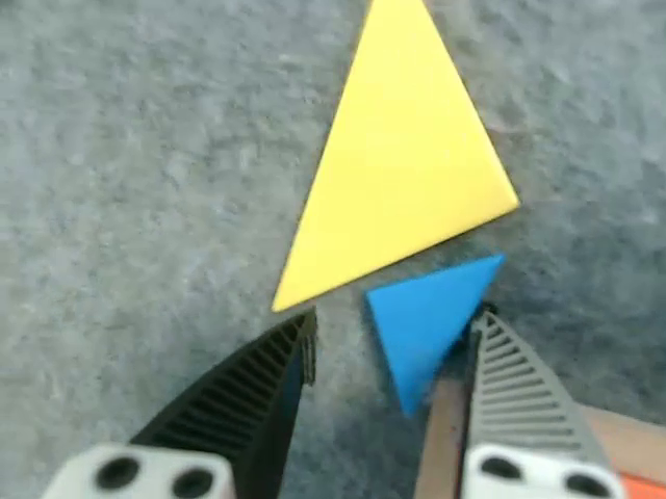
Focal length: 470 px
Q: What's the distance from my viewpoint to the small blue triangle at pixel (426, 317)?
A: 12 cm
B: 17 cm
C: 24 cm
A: A
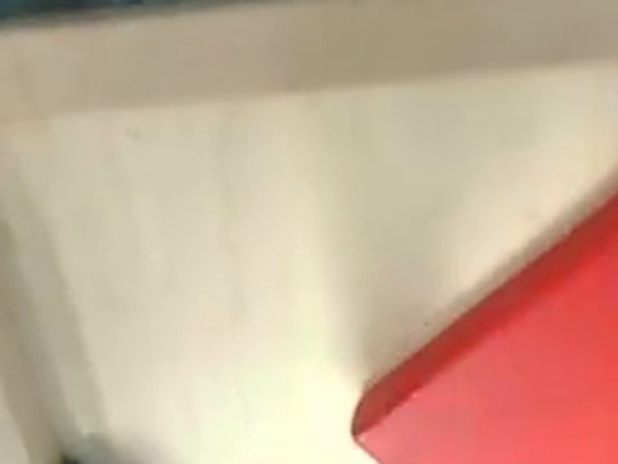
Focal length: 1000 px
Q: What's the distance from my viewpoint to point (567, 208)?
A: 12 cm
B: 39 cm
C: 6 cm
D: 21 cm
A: A
